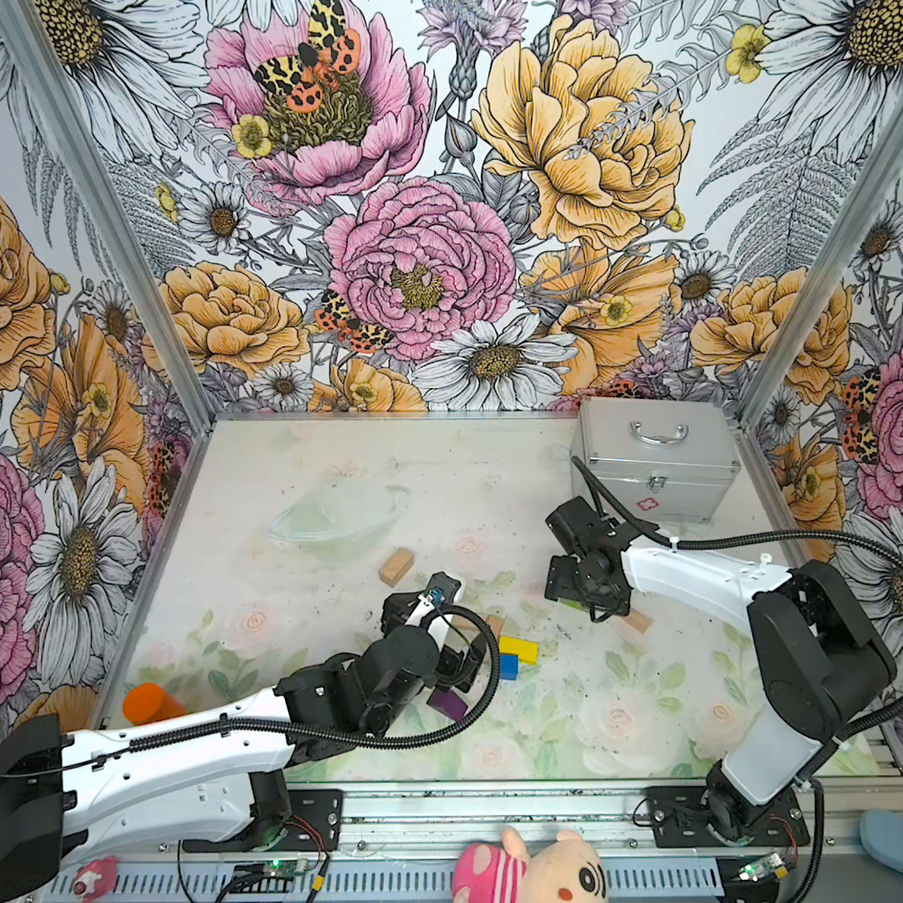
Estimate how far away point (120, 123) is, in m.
0.835
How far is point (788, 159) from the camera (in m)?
0.877
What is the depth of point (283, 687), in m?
0.561
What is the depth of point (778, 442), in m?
1.179
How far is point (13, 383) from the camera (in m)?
0.732
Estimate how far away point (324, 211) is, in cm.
93.7
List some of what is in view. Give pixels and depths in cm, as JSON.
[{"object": "aluminium front rail", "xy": [398, 840], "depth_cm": 74.4}, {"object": "pink plush pig toy", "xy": [564, 869], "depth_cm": 65.0}]
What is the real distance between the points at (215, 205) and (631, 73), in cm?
65.7
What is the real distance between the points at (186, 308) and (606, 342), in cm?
80.4
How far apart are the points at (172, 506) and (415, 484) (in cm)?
49.3
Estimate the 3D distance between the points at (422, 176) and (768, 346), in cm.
75.6
